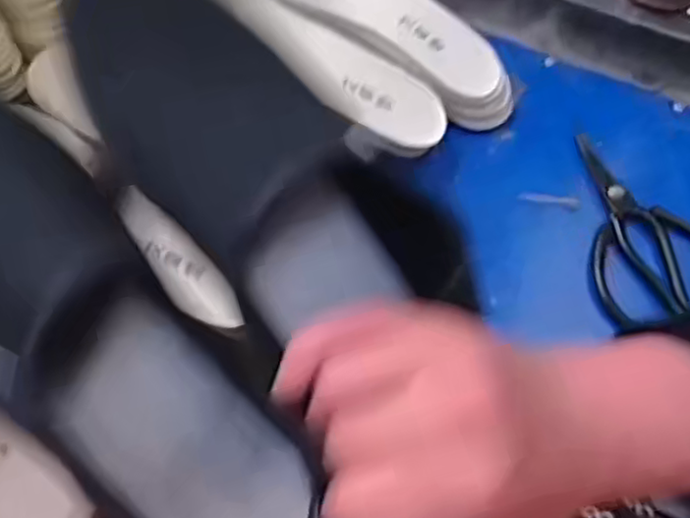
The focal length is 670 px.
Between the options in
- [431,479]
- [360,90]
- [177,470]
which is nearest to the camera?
[431,479]

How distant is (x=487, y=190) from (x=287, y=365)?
386 millimetres

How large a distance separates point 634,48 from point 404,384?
53.8cm

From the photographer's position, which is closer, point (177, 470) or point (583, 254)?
point (177, 470)

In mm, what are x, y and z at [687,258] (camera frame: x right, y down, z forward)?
(261, -2, 534)

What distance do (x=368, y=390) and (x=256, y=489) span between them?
3.21 inches

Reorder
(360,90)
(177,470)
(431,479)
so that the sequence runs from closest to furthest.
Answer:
(431,479) < (177,470) < (360,90)

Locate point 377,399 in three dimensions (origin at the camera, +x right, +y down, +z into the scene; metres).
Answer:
(0.009, 0.041, 0.198)

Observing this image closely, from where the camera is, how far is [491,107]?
1.857 ft

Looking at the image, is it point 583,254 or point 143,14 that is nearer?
point 143,14

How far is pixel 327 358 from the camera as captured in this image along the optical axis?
0.690ft

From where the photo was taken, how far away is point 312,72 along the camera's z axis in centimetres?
51.2

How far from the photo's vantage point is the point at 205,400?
258mm

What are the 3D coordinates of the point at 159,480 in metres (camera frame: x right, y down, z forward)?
(-0.068, 0.081, 0.244)

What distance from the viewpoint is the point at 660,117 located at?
0.590 m

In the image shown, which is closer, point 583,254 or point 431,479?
point 431,479

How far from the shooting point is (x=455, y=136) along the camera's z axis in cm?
57.0

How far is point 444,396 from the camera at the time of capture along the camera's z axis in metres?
0.192

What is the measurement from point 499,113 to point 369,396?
42.3 centimetres

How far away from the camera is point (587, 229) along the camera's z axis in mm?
536

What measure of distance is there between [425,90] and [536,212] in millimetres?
132

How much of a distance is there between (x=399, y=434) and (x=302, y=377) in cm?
3.9

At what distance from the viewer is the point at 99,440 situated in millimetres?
239
